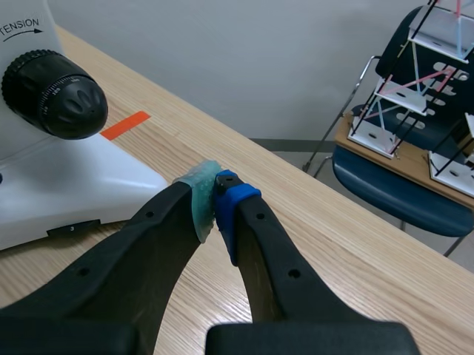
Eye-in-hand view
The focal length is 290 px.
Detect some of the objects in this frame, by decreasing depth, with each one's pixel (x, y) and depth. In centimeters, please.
1. brown wooden board: [411, 163]; 92.5 cm
2. dark blue chair: [415, 205]; 83.1 cm
3. orange tape strip: [118, 129]; 38.3 cm
4. white microscope: [59, 176]; 24.8 cm

